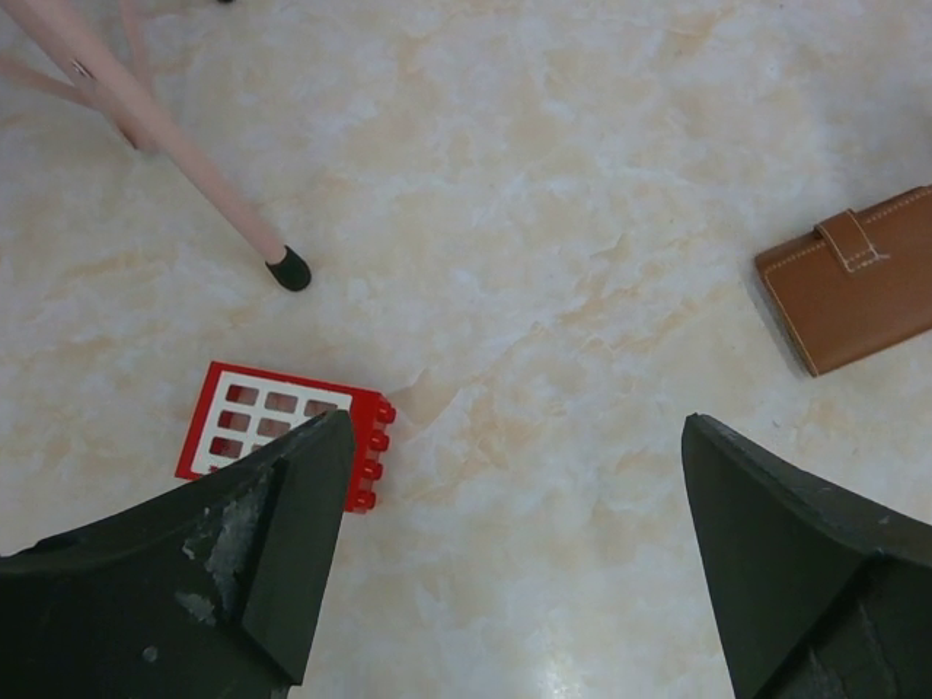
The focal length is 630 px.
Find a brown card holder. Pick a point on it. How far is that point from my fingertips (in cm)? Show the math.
Where the fingertips would meet: pixel (512, 431), depth ≈ 14.9 cm
Brown card holder: pixel (877, 277), depth ≈ 34.6 cm
Forward = object depth - fingertip depth = 34.6 - 14.9 = 19.7 cm
Right of the fingertips ≈ 20.2 cm
Down from the fingertips ≈ -5.9 cm
Total distance = sqrt(forward^2 + right^2 + down^2) = sqrt(19.7^2 + 20.2^2 + (-5.9)^2) = 28.8 cm
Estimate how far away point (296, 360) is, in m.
0.37
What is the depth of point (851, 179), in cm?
40.5
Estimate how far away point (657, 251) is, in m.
0.39
